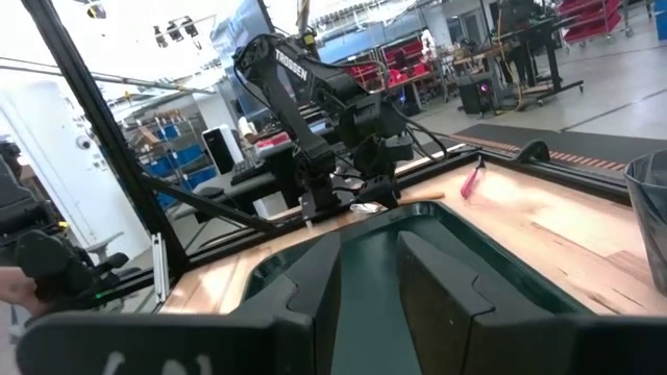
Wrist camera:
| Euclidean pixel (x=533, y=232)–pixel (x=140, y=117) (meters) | 4.96 |
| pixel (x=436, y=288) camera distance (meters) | 0.07 |
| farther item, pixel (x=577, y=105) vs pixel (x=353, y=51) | pixel (x=353, y=51) |
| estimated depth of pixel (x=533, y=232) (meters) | 0.44 |
